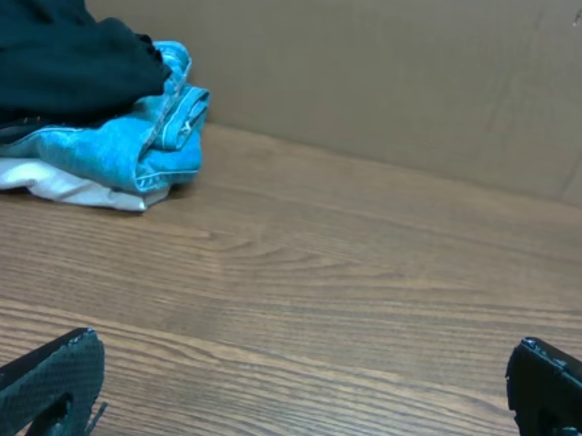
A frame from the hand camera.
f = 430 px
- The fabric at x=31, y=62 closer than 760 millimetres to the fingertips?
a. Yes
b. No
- a.
